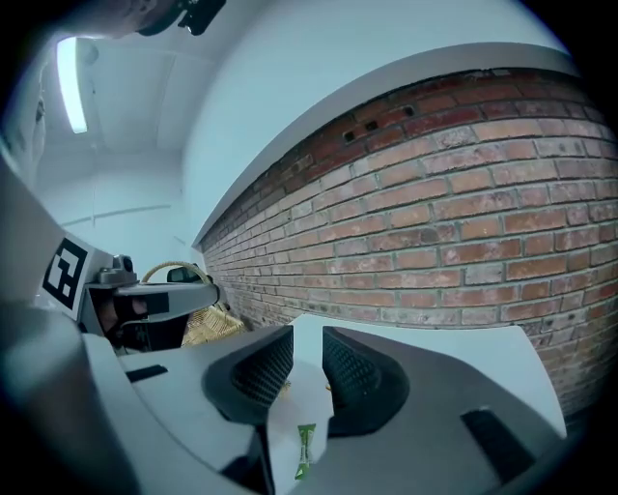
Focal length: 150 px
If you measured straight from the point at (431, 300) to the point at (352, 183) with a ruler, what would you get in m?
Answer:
0.415 m
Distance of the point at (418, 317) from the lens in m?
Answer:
0.355 m
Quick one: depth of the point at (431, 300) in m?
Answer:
0.327 m
